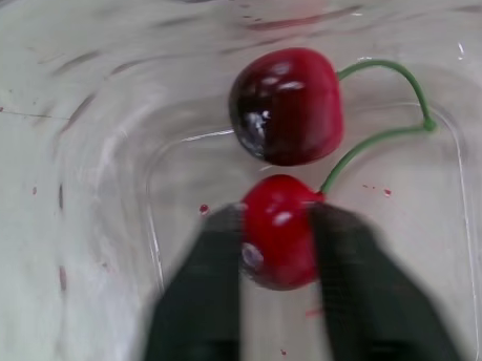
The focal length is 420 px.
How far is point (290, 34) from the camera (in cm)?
11.9
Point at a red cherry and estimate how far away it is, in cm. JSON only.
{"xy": [286, 115], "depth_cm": 10.2}
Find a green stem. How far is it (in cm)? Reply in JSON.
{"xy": [428, 126], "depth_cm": 12.2}
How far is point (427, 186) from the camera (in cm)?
12.5
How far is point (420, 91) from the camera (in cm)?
12.1
